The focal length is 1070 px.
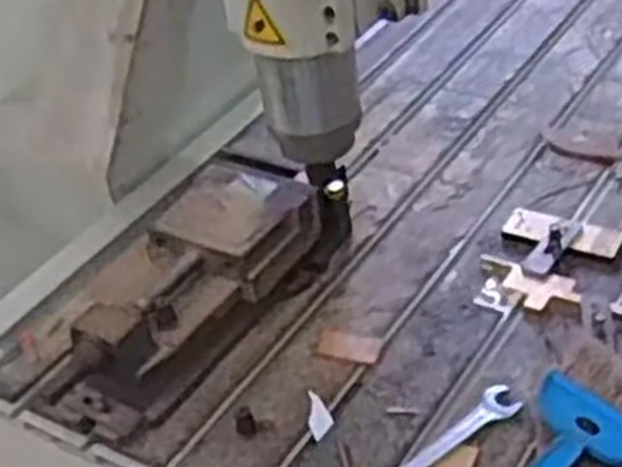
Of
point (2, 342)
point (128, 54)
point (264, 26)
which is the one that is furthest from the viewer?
point (128, 54)

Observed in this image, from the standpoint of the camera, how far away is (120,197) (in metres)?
1.40

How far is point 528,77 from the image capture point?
1528 mm

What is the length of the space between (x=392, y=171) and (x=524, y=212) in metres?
0.21

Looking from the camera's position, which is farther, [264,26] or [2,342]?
[2,342]

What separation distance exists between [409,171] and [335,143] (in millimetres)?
314

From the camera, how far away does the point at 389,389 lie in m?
1.06

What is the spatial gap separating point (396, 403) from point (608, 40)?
0.78 meters

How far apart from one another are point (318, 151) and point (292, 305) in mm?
195

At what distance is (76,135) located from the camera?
1.41 meters

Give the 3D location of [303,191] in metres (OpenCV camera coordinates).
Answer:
(-0.006, -0.045, 1.183)

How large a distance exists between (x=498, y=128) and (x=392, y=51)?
287mm

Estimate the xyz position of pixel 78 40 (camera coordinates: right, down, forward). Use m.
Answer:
(-0.295, -0.245, 1.407)

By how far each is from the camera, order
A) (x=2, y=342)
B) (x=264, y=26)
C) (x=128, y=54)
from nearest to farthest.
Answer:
(x=264, y=26) < (x=2, y=342) < (x=128, y=54)

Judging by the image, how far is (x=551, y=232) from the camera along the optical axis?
1.21m

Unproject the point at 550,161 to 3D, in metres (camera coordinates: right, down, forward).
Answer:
(0.304, -0.090, 1.349)

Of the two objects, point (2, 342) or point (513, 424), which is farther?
point (2, 342)

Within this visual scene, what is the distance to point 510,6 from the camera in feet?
5.59

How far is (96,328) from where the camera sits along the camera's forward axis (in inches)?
40.73

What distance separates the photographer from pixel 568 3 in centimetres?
168.7

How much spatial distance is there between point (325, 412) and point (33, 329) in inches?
14.55

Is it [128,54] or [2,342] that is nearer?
[2,342]

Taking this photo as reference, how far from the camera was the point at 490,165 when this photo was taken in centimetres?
134.9
